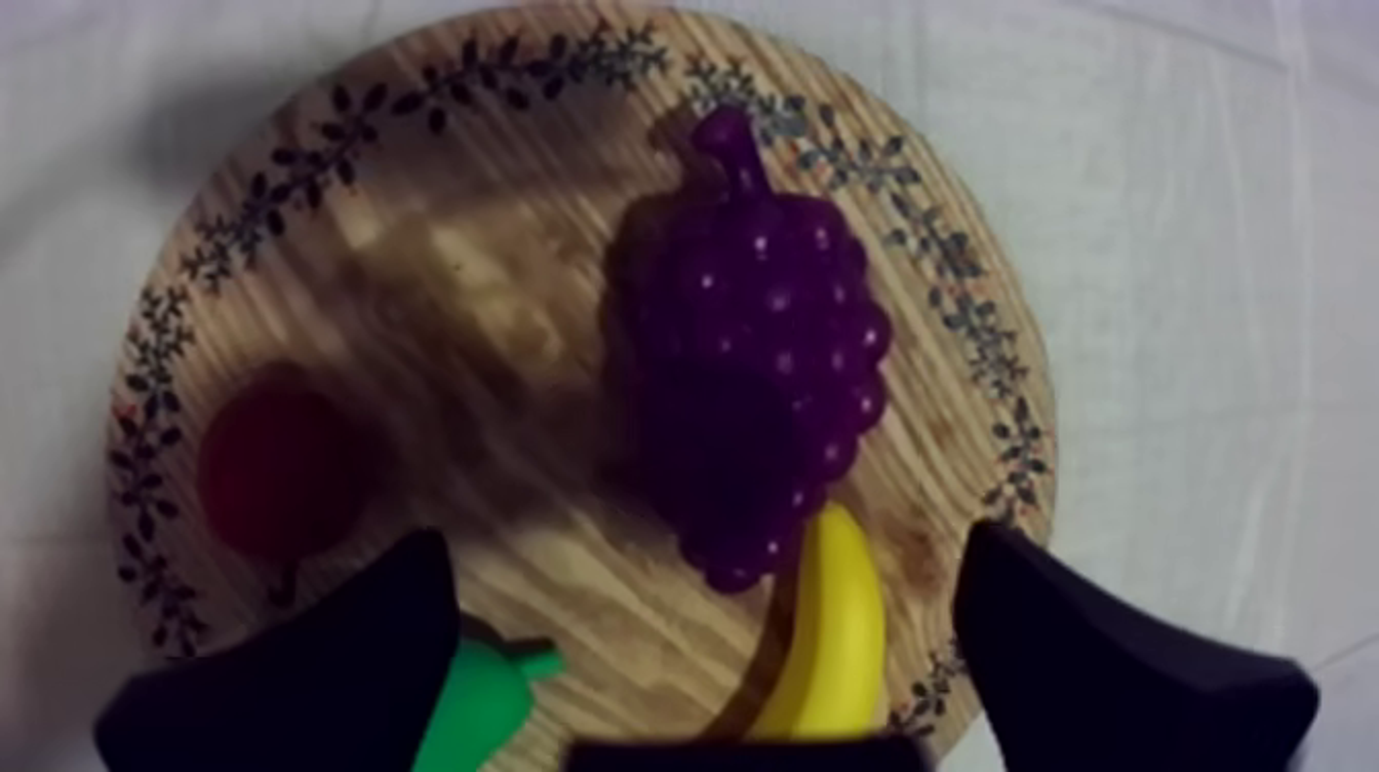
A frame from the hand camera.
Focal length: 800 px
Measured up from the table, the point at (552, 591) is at 0.0 cm.
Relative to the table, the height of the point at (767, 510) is 4.1 cm.
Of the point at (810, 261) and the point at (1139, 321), the point at (810, 261) is higher.
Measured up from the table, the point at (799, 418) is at 5.0 cm.
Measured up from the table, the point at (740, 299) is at 5.1 cm.
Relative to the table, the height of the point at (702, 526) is 3.2 cm.
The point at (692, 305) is 4.7 cm above the table.
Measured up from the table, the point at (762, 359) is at 5.2 cm.
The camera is 24.1 cm above the table.
